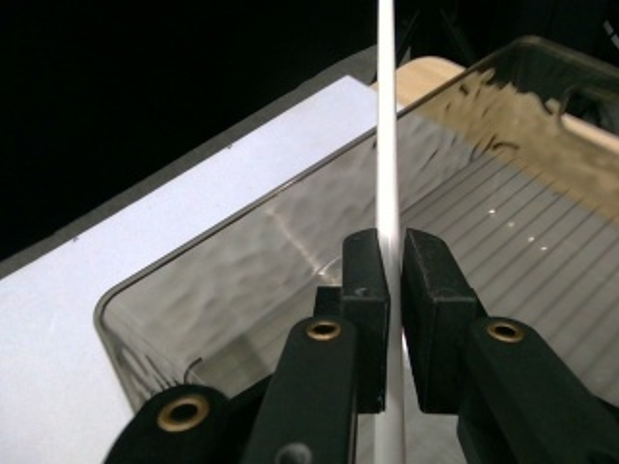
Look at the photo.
> Checking: how far is the spot at (31, 103) from my camera right now?
A: 2.750 m
B: 1.566 m
C: 4.831 m
D: 0.891 m
D
> From this vantage point, how far off is the spot at (260, 244)?
A: 0.020 m
B: 0.093 m
C: 0.043 m
D: 0.202 m
D
> the depth at the spot at (494, 132)?
A: 0.179 m
B: 0.277 m
B
> Is the spot at (320, 186) nearer to the camera than the spot at (465, 231), or the other way round?
A: the spot at (465, 231)
B: the spot at (320, 186)
B
> What's the as-the-crow-flies distance from the spot at (465, 231) to the spot at (14, 82)?
A: 0.436 m
B: 0.201 m
C: 0.944 m
C
> How far away from the viewer does the spot at (173, 140) sit?
A: 2.255 m
B: 4.463 m
C: 1.140 m
C
> depth from camera for the spot at (14, 82)
A: 0.858 m
B: 2.224 m
C: 1.381 m
A
